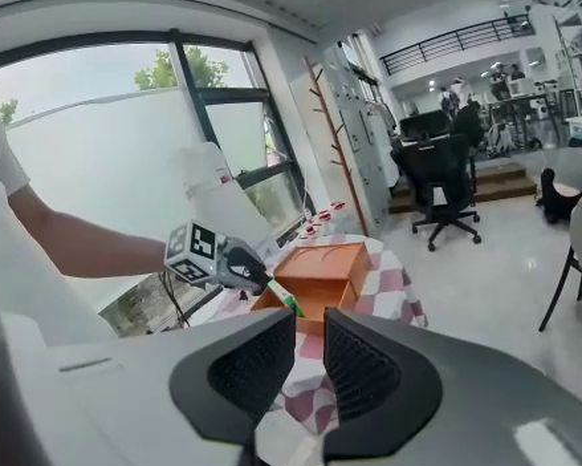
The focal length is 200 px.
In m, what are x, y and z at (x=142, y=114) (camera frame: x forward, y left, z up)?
(1.103, 1.068, 0.791)

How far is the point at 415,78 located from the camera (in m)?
3.83

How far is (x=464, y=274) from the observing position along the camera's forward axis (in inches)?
42.19

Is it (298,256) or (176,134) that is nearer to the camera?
(298,256)

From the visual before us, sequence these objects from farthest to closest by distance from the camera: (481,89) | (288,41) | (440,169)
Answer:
1. (481,89)
2. (288,41)
3. (440,169)

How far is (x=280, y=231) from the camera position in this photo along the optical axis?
210.5 cm

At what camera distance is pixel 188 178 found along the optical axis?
34.82 inches

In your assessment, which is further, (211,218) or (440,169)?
(440,169)

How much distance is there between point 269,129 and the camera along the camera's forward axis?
6.661ft

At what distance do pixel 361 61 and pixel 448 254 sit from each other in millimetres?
5572

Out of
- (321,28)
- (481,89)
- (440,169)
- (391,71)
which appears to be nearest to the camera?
(440,169)

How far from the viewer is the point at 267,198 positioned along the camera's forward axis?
2.04 metres

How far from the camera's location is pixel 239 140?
1.75m

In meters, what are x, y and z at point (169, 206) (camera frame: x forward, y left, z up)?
(1.279, 0.844, 0.166)

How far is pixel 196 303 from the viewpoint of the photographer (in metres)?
1.39

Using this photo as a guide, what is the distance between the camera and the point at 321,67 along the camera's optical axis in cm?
114.8

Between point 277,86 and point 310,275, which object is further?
point 277,86

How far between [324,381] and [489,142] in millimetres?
3406

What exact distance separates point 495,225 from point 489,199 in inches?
21.51

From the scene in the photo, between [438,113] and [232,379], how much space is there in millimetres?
1437

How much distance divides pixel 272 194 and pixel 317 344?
6.014 feet

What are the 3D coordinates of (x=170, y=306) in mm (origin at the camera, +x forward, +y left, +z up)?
(1304, 854, -527)

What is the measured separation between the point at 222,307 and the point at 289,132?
1897 millimetres
